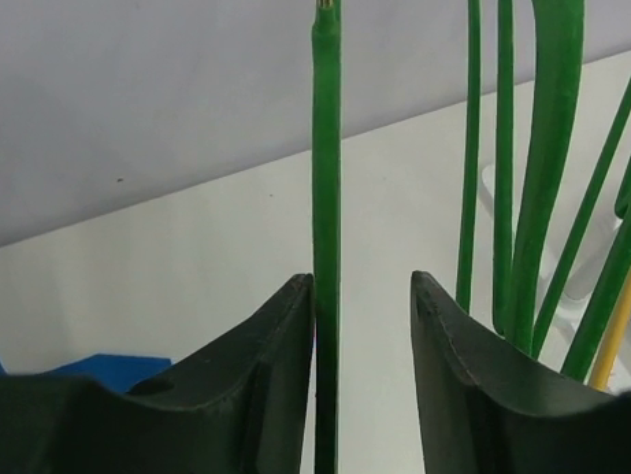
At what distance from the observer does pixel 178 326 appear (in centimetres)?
59.0

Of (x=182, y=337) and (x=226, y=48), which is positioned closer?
(x=226, y=48)

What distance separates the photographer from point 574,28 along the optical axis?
13.0 cm

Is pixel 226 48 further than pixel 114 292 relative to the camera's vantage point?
No

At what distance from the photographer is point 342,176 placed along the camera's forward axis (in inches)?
26.46

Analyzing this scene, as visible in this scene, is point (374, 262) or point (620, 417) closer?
point (620, 417)

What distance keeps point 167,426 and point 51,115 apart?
1.759 ft

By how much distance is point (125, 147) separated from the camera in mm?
582

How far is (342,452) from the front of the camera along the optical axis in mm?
526

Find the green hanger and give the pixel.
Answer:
(325, 160)

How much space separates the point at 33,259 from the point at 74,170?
0.123 m

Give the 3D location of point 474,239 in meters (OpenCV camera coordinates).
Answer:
(0.187, 0.002, 0.618)

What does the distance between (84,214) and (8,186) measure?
0.314ft

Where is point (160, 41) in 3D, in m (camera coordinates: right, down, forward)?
(-0.138, -0.175, 0.482)

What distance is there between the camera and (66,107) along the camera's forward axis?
1.677 feet

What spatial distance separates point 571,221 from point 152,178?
50.8 cm

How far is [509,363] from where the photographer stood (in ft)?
0.271

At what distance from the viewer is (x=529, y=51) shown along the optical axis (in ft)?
2.274
